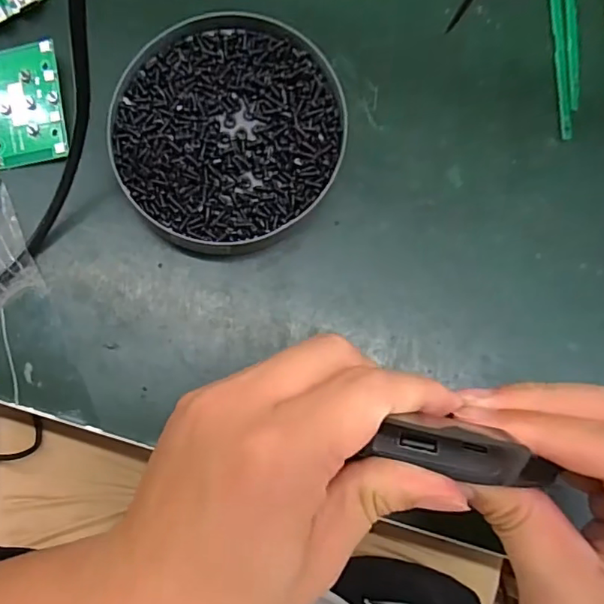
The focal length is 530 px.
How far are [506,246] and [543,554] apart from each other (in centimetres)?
15.4

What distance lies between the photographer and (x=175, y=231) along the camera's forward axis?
0.256 meters

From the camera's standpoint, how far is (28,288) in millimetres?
255

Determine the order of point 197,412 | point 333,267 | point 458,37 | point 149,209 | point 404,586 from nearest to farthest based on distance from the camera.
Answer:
point 197,412 → point 149,209 → point 333,267 → point 458,37 → point 404,586

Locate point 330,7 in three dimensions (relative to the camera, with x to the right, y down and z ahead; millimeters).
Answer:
(8, -151, 308)

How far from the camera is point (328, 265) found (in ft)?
0.935

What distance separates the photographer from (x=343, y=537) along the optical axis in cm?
17.7

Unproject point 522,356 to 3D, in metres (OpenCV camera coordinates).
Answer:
(0.101, 0.029, 0.293)

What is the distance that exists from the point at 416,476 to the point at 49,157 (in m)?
0.232

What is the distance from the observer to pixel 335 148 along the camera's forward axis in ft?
0.896

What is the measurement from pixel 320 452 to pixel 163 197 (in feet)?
0.512

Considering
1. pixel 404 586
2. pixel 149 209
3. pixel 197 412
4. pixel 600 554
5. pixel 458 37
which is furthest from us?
pixel 404 586

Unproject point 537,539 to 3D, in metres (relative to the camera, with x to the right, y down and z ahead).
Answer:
(0.078, 0.084, 0.202)

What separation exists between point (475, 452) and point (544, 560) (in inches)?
1.78

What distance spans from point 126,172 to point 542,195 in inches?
8.17

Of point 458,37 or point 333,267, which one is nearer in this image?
point 333,267

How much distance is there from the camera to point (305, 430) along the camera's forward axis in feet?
0.517

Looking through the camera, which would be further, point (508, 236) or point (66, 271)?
point (508, 236)

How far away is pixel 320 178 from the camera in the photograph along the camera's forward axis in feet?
0.885

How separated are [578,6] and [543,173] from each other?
87mm

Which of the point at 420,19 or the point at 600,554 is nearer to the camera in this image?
the point at 600,554

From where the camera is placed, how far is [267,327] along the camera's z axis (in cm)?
27.2

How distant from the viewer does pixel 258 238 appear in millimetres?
263
